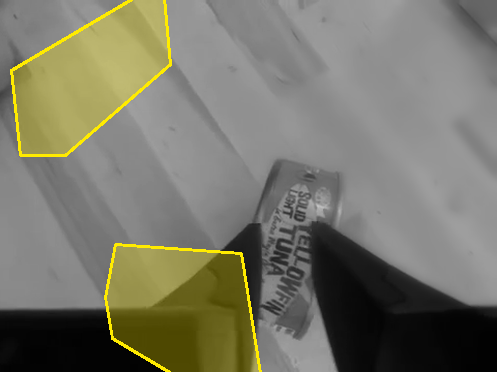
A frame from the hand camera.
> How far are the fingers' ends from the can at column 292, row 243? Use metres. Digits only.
0.025
